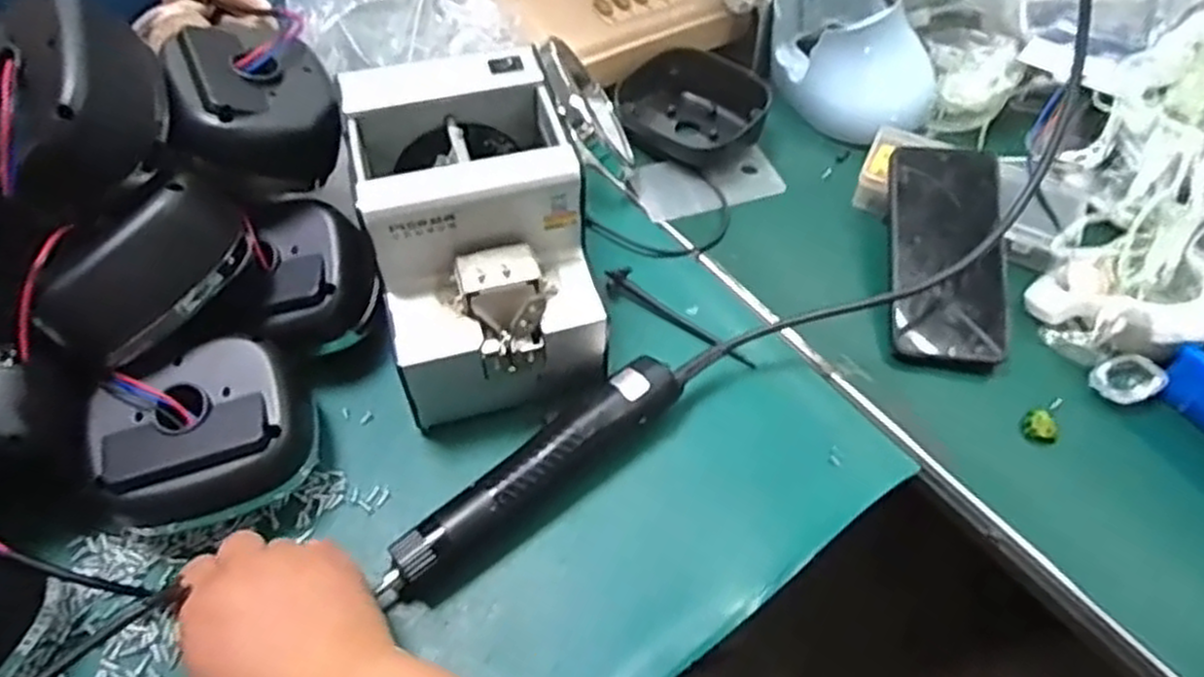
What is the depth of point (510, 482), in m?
0.446
